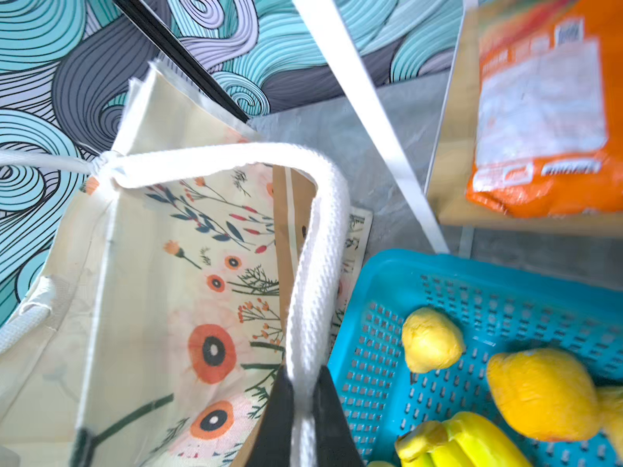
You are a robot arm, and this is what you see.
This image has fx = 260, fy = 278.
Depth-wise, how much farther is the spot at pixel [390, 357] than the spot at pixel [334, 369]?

4.7 centimeters

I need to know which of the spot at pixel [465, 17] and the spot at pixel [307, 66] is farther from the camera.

the spot at pixel [307, 66]

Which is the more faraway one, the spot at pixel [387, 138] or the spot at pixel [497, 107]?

the spot at pixel [497, 107]

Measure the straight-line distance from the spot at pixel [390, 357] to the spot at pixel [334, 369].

7.9 centimeters

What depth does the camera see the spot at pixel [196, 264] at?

20.1 centimeters

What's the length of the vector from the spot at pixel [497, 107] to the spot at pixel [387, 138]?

9.8 centimeters

